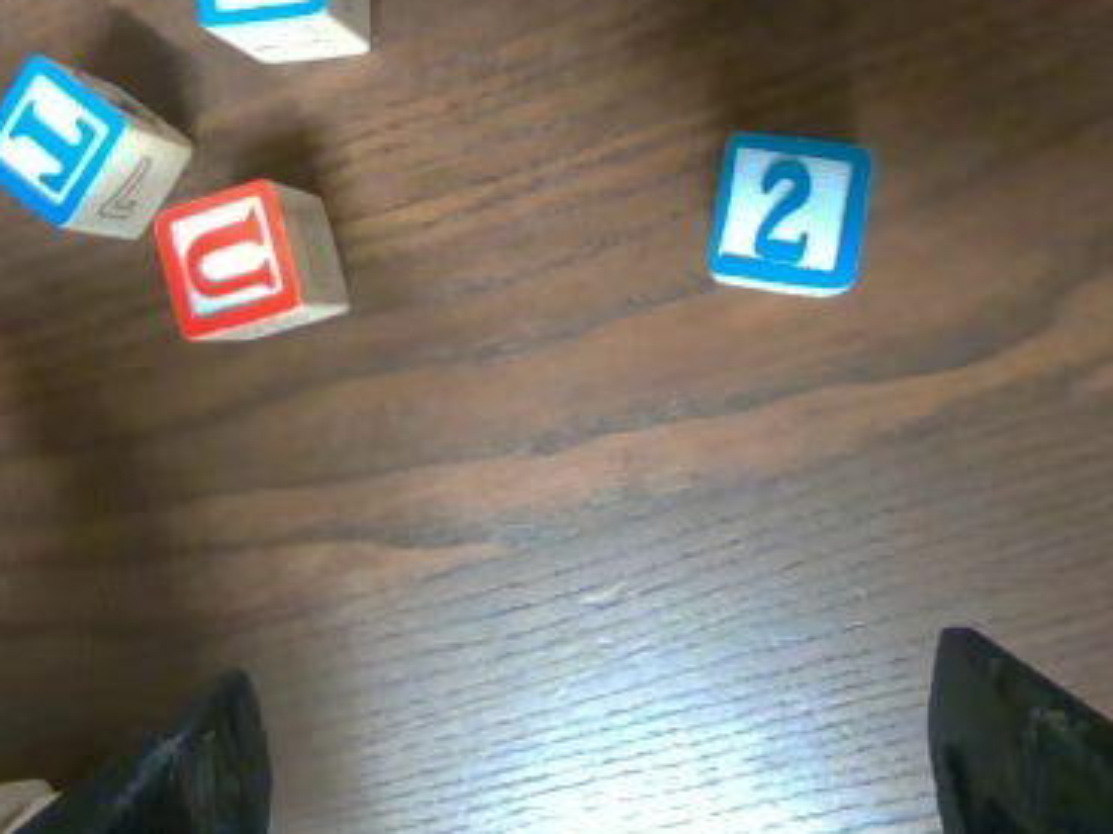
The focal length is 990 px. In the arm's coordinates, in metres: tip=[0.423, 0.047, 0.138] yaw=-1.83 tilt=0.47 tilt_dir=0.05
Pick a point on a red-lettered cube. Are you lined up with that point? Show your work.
Red-lettered cube: at (247, 241)
Spot straight below the gripper: (664, 527)
Gap right in the image: about -0.091 m
Gap up in the image: about 0.067 m
Image right, in the arm's axes = (cos(yaw), sin(yaw)) = (cos(-1.83), sin(-1.83)) = (-0.256, -0.967)
Image up, in the arm's axes = (-sin(yaw), cos(yaw)) = (0.967, -0.256)
Move = gap right * image right + gap up * image up = -0.091 * (-0.256, -0.967) + 0.067 * (0.967, -0.256) = (0.088, 0.071) m
Target = tip + move = (0.423, 0.047) + (0.088, 0.071) = (0.511, 0.118) m
Distance to move = sqrt(0.088^2 + 0.071^2) = 0.113 m
Lined up (within 0.02 m)? 0.113 >= 0.02, so no
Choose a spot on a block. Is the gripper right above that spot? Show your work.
Block: at (793, 213)
Spot straight below the gripper: (664, 527)
Gap right in the image: about 0.028 m
Gap up in the image: about 0.070 m
Image right, in the arm's axes = (cos(yaw), sin(yaw)) = (cos(-1.83), sin(-1.83)) = (-0.256, -0.967)
Image up, in the arm's axes = (-sin(yaw), cos(yaw)) = (0.967, -0.256)
Move = gap right * image right + gap up * image up = 0.028 * (-0.256, -0.967) + 0.070 * (0.967, -0.256) = (0.061, -0.045) m
Target = tip + move = (0.423, 0.047) + (0.061, -0.045) = (0.484, 0.002) m
Distance to move = sqrt(0.061^2 + (-0.045)^2) = 0.076 m
Lined up (within 0.02 m)? 0.076 >= 0.02, so no
